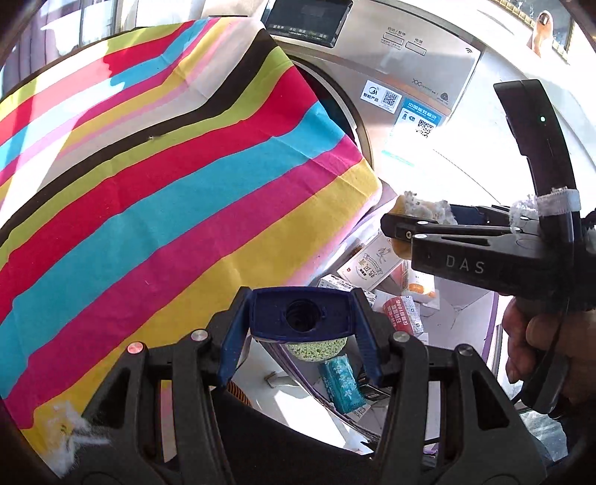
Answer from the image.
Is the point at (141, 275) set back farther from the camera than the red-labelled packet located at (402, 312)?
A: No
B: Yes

A

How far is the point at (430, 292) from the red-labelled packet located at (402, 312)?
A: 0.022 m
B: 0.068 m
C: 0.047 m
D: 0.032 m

B

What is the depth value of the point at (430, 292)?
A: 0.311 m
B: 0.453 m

A

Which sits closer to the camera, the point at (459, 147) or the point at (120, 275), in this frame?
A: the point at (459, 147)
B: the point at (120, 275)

B

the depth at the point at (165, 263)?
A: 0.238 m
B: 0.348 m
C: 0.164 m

C

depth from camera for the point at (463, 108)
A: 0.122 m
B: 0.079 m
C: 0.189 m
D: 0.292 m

D

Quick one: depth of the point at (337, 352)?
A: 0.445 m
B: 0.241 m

B

